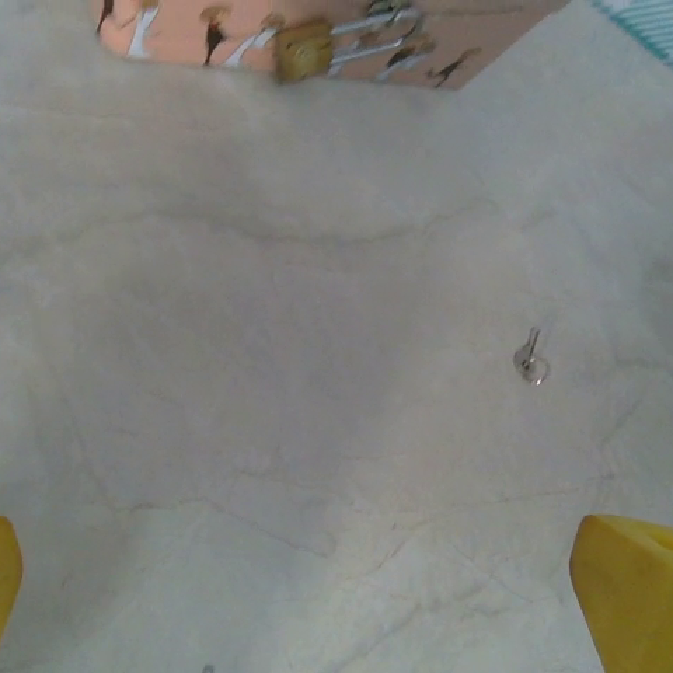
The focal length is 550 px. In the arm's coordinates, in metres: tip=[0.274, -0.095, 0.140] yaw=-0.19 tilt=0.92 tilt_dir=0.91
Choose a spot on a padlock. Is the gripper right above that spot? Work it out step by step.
Padlock: pixel (302, 49)
Going straight down, the gripper lands at: (117, 538)
Offset right in the picture ≈ 0.053 m
Offset up in the picture ≈ 0.210 m
Picture right, in the arm's axes = (cos(yaw), sin(yaw)) = (cos(-0.19), sin(-0.19)) = (0.982, -0.189)
Picture up, in the arm's axes = (-sin(yaw), cos(yaw)) = (0.189, 0.982)
Move = offset right * picture right + offset up * picture up = 0.053 * (0.982, -0.189) + 0.210 * (0.189, 0.982) = (0.092, 0.196) m
Goal = tip + move = (0.274, -0.095) + (0.092, 0.196) = (0.366, 0.101) m
Distance to move = sqrt(0.092^2 + 0.196^2) = 0.217 m
Lined up (within 0.02 m)? 0.217 >= 0.02, so no
